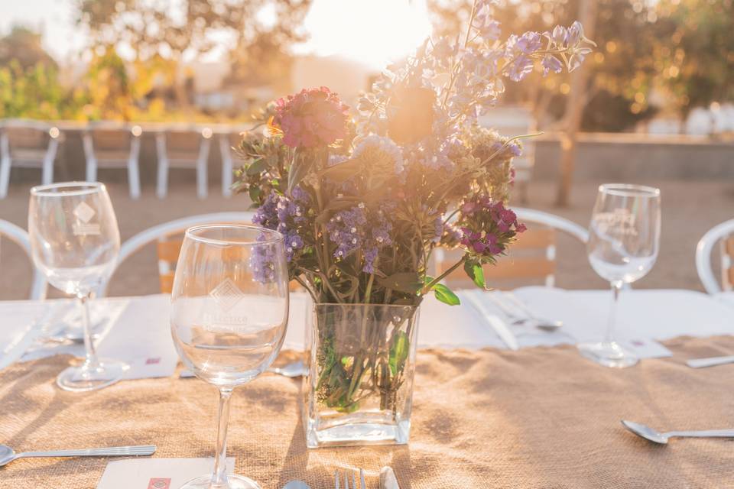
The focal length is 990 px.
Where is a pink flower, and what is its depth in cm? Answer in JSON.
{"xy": [311, 118], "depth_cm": 77.1}
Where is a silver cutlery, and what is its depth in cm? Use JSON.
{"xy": [280, 370], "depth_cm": 101.0}
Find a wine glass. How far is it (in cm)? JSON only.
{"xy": [77, 261], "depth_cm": 96.3}
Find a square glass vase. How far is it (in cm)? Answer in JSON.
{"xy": [358, 374], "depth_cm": 86.4}
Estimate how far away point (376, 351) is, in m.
0.861
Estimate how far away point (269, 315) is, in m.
0.754
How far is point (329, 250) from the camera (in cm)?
84.4
